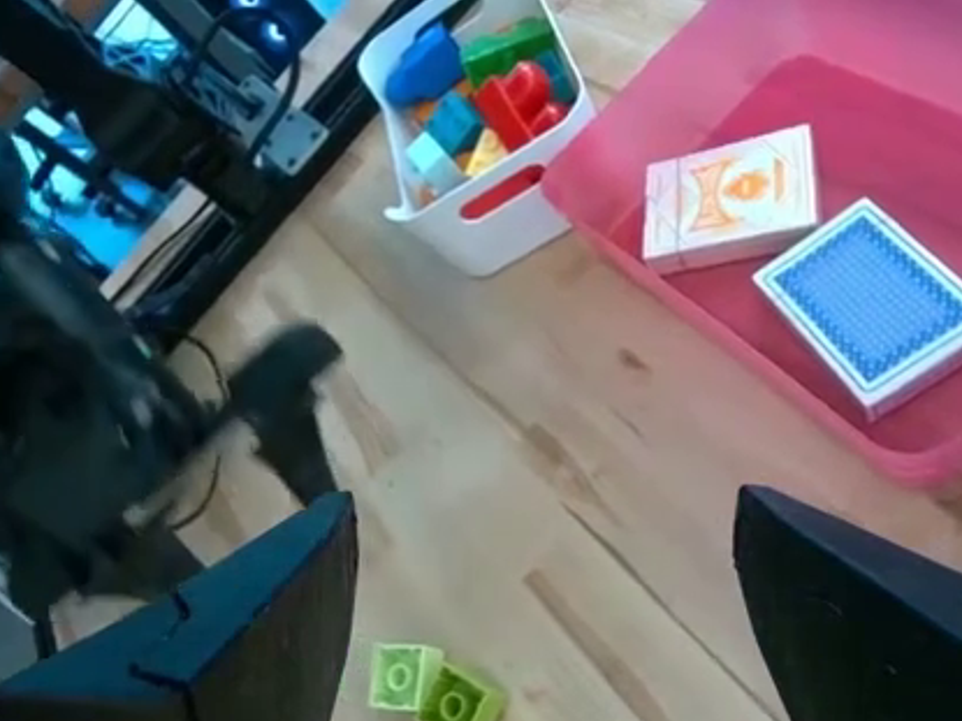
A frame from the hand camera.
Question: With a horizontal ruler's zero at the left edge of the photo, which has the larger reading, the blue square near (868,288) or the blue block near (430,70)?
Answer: The blue square.

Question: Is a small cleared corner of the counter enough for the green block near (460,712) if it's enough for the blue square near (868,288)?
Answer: Yes.

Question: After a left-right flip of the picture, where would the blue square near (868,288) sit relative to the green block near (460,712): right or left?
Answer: Left.

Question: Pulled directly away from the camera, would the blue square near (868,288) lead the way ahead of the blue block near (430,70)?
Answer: No.

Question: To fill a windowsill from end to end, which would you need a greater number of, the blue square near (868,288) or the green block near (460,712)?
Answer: The green block.

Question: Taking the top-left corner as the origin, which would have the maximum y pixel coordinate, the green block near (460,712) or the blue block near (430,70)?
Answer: The green block.

